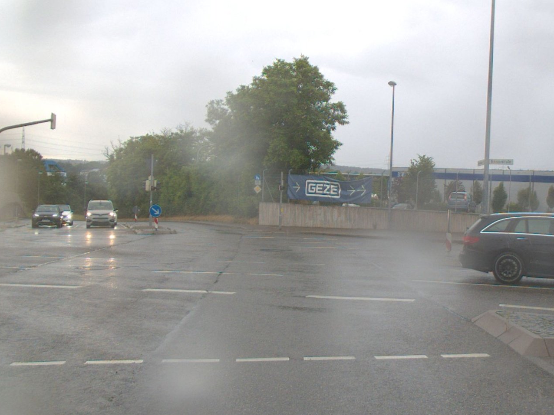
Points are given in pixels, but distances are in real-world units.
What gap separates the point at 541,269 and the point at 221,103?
47.3 metres

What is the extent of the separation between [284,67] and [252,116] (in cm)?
486

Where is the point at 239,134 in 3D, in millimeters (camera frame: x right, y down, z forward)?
(-3026, -5653, 57377)

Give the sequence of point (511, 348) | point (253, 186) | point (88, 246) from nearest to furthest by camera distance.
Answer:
point (511, 348)
point (88, 246)
point (253, 186)

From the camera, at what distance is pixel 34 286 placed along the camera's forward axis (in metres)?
13.3

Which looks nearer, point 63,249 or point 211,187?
point 63,249

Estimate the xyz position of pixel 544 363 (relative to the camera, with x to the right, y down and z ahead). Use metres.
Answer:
(2.63, 1.46, 6.71)

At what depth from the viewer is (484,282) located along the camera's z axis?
1408 centimetres

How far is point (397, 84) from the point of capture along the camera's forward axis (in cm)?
3857

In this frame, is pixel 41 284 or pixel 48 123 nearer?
pixel 41 284

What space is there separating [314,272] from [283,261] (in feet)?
9.27

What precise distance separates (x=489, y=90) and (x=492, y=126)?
996 mm

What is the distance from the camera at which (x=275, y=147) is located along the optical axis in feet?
157

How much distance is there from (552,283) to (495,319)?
241 inches

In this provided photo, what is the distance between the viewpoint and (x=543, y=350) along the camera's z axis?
23.5ft

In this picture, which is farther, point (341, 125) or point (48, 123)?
point (341, 125)

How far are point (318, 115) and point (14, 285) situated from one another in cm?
3753

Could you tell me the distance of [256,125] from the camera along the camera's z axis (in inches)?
2042

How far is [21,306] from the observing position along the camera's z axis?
10.8 meters

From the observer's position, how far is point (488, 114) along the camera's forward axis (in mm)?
19444

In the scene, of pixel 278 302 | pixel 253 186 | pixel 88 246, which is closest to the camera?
pixel 278 302

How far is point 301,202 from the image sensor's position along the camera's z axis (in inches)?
1945

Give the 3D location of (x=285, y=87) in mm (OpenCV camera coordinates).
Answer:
(569, -7655, 46971)
